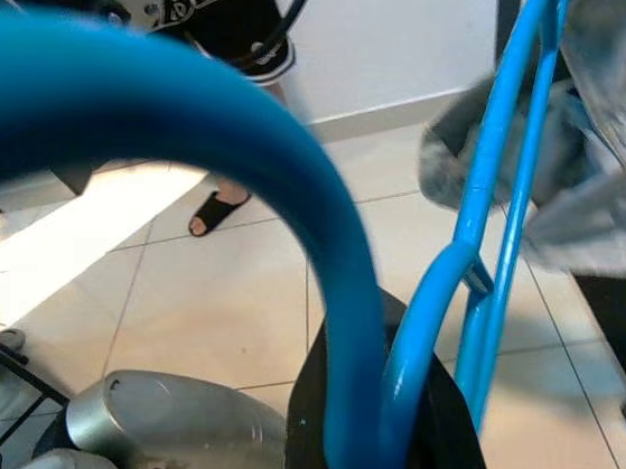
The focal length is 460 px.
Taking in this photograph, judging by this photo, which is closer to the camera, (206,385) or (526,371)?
(206,385)

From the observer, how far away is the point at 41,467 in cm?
30.5

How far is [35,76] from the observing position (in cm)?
4.4

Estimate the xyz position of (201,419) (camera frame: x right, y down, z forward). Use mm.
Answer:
(-99, 163, 399)

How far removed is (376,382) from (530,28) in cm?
12.2

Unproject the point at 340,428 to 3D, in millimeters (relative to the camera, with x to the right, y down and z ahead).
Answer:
(4, 26, 61)

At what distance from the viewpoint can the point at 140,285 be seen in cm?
127.7

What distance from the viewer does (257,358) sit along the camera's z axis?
101.9 centimetres

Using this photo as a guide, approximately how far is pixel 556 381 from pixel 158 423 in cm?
75.8

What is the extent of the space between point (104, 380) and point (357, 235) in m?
0.375

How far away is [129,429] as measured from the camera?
35.1cm

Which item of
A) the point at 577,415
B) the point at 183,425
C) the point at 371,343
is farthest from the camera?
the point at 577,415

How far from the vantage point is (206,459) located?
41.2cm

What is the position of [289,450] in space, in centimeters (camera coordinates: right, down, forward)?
(-0.3, 3.1, 6.4)

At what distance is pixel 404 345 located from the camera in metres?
0.069

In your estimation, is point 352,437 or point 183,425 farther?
point 183,425

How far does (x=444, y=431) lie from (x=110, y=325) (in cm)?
128.5

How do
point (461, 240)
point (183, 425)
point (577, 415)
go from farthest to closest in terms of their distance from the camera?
point (577, 415) → point (183, 425) → point (461, 240)

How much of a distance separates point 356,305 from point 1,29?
50 millimetres

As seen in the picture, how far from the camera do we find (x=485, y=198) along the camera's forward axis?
0.116m

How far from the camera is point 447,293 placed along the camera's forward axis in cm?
8.1

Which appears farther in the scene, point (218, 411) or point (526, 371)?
point (526, 371)

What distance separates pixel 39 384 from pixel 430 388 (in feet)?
3.945
